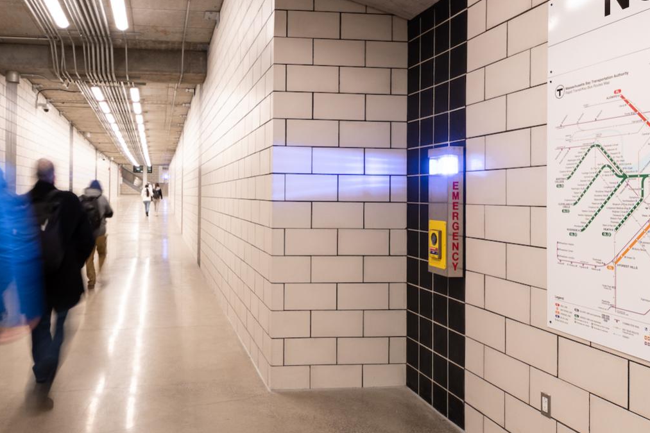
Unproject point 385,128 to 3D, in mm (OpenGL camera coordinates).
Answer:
(340, 578, -3311)

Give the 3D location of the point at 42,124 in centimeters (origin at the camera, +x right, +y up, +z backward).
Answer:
(-544, 177, -834)

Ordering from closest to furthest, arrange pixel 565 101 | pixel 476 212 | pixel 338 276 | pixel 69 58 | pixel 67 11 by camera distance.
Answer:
pixel 565 101 < pixel 476 212 < pixel 338 276 < pixel 67 11 < pixel 69 58

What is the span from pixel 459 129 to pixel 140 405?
241cm

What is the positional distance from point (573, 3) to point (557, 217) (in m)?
0.86

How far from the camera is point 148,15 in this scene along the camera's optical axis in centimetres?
529

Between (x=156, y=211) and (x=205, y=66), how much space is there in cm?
2306

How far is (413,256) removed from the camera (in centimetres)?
331

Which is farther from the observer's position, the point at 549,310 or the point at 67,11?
the point at 67,11

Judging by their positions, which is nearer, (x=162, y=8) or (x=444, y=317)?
(x=444, y=317)

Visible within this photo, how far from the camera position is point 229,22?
15.5ft

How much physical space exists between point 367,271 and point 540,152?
1.34m

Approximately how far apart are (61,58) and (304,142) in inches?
186

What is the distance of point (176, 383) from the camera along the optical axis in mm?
3124

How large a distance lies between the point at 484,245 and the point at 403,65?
1.34 m

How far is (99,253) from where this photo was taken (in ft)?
21.6

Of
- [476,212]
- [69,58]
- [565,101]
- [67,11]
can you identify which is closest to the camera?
[565,101]

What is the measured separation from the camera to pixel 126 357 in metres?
3.52

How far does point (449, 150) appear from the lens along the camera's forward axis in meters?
2.92

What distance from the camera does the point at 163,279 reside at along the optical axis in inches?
264

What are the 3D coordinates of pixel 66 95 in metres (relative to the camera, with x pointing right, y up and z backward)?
(-5.08, 2.37, -8.58)

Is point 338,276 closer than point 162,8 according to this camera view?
Yes

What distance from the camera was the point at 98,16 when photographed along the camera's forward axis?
4852 millimetres
